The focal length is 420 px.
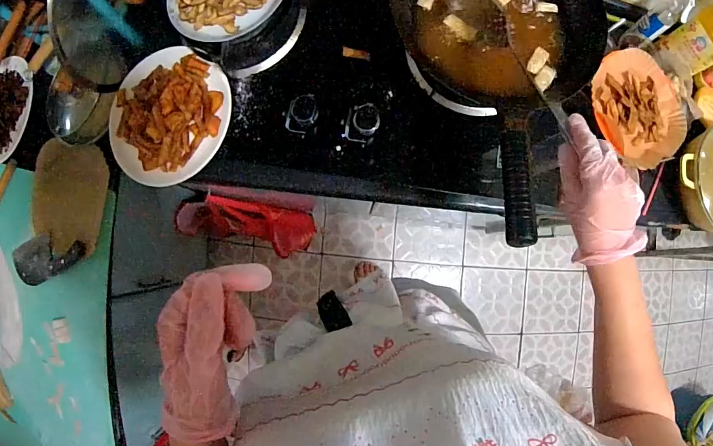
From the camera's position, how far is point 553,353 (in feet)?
4.71

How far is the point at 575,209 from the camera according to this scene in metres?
0.36

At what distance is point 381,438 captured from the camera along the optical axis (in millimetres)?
260

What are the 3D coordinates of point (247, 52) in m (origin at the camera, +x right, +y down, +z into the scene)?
(-0.184, -0.261, 0.614)

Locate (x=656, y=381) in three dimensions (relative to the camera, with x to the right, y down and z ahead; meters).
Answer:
(0.299, 0.179, 0.332)

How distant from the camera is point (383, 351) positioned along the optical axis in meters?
0.36

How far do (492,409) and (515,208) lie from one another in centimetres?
22.8

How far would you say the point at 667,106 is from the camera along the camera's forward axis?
637 mm

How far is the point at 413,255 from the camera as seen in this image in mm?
1474

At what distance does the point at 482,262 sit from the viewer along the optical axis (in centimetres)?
148.5

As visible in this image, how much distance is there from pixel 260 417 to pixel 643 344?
36.7cm

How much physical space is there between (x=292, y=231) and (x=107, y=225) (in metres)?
0.56

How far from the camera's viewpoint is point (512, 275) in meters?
1.48

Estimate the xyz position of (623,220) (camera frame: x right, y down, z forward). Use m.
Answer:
(0.250, 0.002, 0.338)

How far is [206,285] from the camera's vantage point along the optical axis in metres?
0.27
